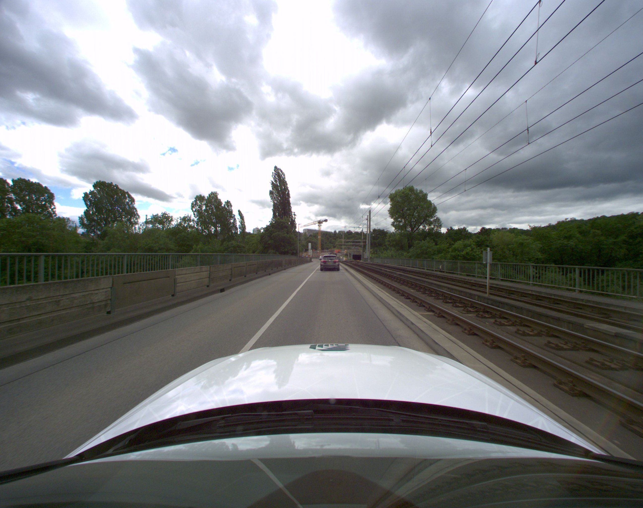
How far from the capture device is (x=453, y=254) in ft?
186

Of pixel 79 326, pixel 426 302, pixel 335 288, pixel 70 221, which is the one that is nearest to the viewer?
pixel 79 326

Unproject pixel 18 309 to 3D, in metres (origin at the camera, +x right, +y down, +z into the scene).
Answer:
(-4.63, 0.84, 3.62)

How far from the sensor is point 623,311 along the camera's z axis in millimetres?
6132

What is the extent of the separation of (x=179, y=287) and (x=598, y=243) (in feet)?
289

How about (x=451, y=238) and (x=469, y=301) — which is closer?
(x=469, y=301)

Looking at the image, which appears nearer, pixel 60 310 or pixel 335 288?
pixel 60 310

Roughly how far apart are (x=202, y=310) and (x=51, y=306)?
2854mm

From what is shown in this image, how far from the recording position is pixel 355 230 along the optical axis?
66114 mm

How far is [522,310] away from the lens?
20.4 ft

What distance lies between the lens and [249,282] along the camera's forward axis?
12964 millimetres

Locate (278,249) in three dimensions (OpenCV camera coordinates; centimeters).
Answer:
(-1141, -67, 5744)

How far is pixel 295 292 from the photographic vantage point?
9.45m

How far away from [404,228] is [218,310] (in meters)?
78.4

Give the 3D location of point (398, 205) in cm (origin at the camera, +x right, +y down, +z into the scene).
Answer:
(2279, -1449, 7527)

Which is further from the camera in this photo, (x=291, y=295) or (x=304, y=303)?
(x=291, y=295)

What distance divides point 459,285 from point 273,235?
46.2 metres

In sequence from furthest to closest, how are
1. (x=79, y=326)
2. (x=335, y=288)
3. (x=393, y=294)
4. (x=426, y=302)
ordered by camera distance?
(x=335, y=288) > (x=393, y=294) > (x=426, y=302) > (x=79, y=326)

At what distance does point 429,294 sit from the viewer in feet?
29.6

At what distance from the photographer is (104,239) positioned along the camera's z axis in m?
67.3

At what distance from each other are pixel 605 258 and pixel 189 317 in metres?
92.4

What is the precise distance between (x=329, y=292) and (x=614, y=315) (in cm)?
804

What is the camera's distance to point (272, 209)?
70.9 m
